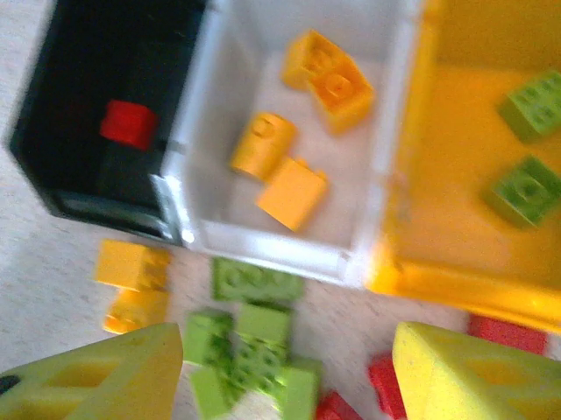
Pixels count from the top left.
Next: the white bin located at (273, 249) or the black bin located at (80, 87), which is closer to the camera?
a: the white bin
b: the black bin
a

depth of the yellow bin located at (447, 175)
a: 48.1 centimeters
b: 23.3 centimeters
b

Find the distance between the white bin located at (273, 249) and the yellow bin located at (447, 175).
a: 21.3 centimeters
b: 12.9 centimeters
b

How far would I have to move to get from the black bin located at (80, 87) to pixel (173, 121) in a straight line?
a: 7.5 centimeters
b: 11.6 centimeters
b

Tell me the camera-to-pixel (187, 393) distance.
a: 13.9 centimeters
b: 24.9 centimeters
b

